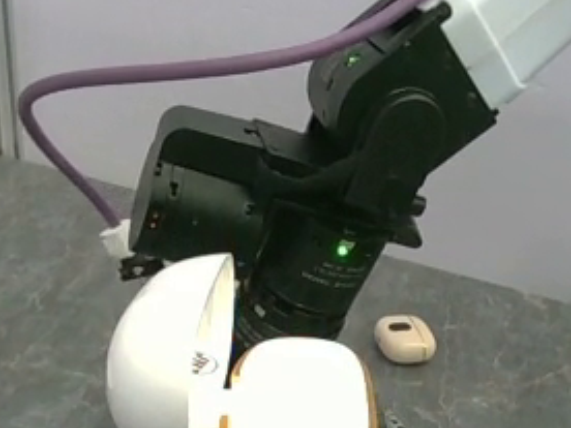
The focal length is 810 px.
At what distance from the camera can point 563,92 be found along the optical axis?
0.76 meters

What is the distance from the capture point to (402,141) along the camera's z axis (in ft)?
1.15

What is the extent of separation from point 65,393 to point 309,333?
0.841 feet

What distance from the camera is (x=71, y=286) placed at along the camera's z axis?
722 millimetres

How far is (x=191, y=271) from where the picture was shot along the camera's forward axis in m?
0.13

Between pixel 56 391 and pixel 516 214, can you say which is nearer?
pixel 56 391

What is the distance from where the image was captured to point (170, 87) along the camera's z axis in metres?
0.92

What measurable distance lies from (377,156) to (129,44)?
0.63 m

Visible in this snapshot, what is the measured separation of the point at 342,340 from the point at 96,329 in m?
0.20

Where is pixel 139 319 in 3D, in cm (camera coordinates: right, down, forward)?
(-2.0, 1.5, 11.2)

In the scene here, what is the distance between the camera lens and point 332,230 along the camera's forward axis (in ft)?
1.23

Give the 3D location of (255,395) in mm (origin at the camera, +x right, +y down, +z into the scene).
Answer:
(-4, 27, 119)

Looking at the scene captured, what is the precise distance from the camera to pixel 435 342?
65.5 cm

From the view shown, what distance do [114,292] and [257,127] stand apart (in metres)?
0.37

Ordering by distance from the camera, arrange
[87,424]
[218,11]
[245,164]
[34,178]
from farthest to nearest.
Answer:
1. [34,178]
2. [218,11]
3. [87,424]
4. [245,164]

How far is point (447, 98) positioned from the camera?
1.165 feet

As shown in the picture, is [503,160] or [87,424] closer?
[87,424]

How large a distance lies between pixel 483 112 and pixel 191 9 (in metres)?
0.58

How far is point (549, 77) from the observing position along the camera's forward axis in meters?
0.76

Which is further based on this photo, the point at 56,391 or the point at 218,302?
the point at 56,391

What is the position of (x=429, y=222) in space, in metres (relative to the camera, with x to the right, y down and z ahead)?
(0.150, 0.010, 0.849)

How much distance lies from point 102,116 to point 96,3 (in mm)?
124

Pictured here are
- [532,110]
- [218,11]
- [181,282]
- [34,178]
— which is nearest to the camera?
[181,282]
